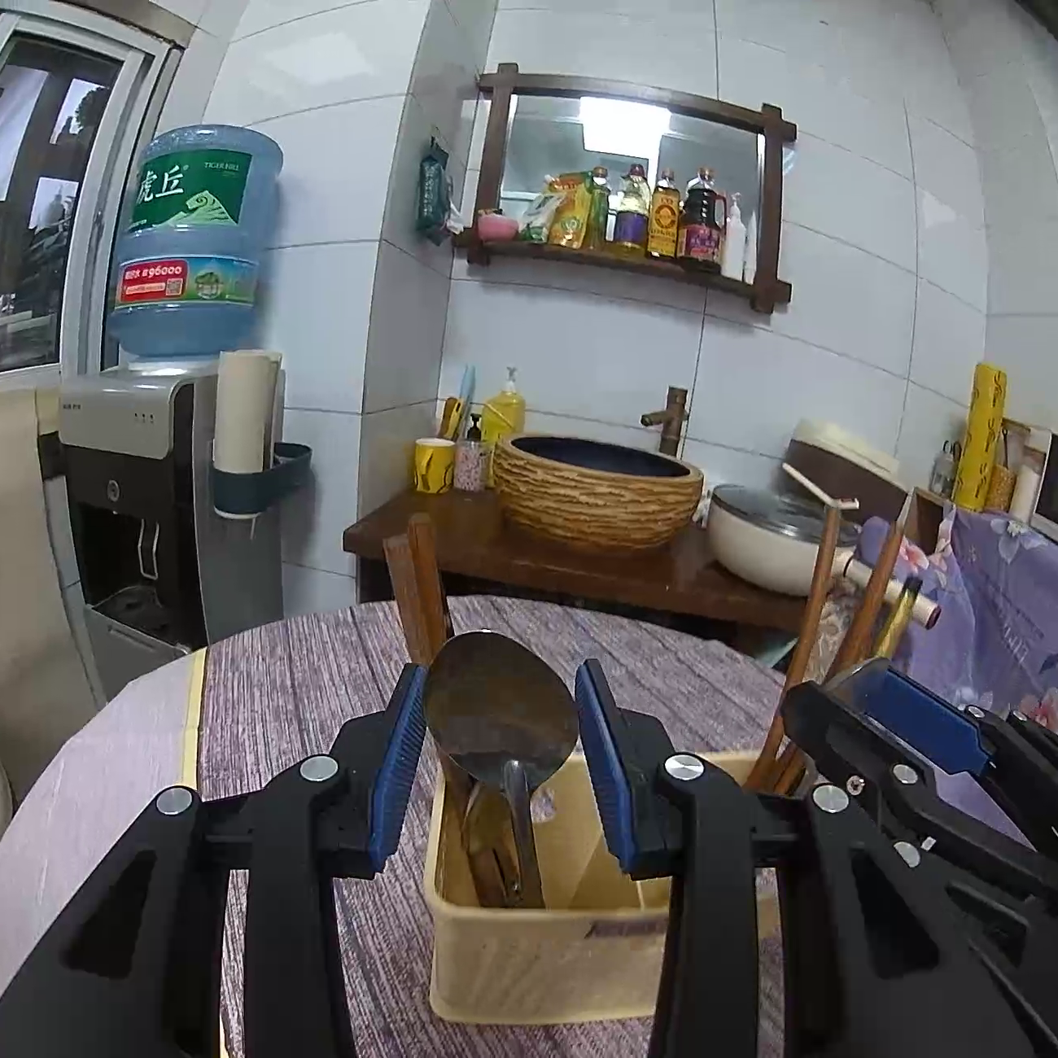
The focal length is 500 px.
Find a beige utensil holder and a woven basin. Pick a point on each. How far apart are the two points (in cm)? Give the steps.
Beige utensil holder: pixel (541, 961), depth ≈ 12.3 cm
Woven basin: pixel (597, 487), depth ≈ 71.8 cm
Offset in the image plane ≈ 25.9 cm
Depth offset = 71.8 - 12.3 = 59.5 cm
Total distance = √(offset in the image plane² + depth offset²) = √(25.9² + 59.5²) = 64.9 cm
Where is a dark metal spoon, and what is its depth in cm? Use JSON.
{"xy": [500, 724], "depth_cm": 11.2}
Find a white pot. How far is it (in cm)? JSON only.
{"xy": [769, 537], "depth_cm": 67.4}
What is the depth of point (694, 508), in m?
0.801
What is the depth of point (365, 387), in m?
0.766
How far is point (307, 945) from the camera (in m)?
0.042
